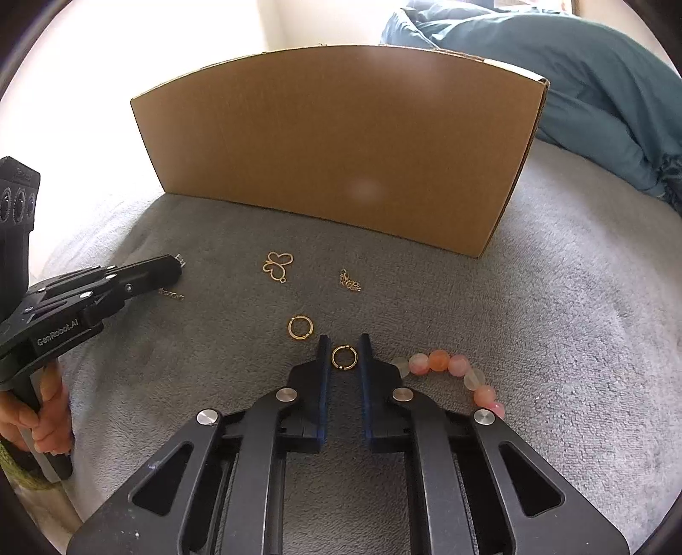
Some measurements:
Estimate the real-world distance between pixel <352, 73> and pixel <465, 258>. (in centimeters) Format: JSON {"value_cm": 11.0}
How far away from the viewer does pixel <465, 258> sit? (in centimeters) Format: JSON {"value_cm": 13.7}
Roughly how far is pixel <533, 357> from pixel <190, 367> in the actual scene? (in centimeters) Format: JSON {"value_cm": 16.3}
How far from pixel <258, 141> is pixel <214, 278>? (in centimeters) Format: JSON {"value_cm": 8.1}
